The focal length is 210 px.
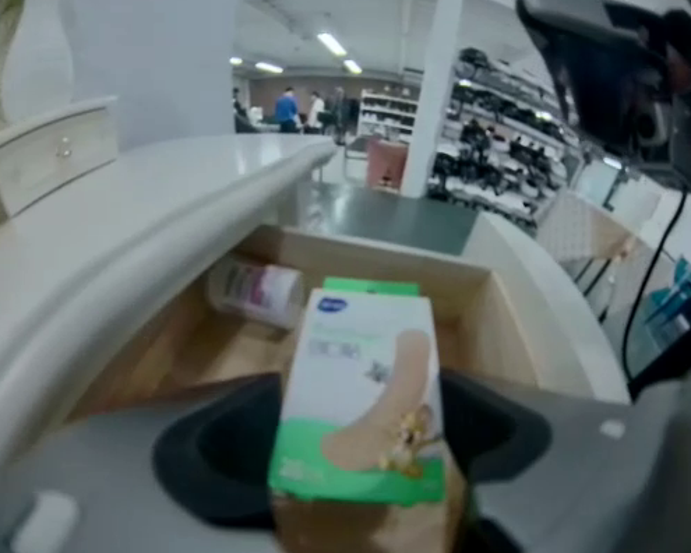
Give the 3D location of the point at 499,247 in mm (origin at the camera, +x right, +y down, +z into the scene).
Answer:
(130, -24, 151)

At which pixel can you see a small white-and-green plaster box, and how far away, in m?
(359, 394), 0.079 m

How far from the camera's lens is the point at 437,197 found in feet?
7.064

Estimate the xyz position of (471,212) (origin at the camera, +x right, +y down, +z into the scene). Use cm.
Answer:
(137.3, -69.7, 202.0)

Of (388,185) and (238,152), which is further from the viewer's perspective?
(388,185)

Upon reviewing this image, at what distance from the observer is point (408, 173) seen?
80.21 inches

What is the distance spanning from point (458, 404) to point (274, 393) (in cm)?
7.1

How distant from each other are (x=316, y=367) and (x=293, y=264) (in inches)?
4.74

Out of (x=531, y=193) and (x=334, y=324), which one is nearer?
(x=334, y=324)

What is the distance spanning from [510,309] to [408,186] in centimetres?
229.6

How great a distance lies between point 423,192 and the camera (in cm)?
211.1

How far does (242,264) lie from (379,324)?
0.129 meters

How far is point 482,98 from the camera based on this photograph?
146.5 centimetres

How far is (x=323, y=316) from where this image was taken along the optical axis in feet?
0.338

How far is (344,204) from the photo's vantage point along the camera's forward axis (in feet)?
6.355

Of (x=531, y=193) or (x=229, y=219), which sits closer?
(x=229, y=219)

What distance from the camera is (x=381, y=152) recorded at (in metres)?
2.226

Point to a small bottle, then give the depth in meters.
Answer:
(256, 292), 0.158 meters

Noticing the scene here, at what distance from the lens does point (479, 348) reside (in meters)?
0.152
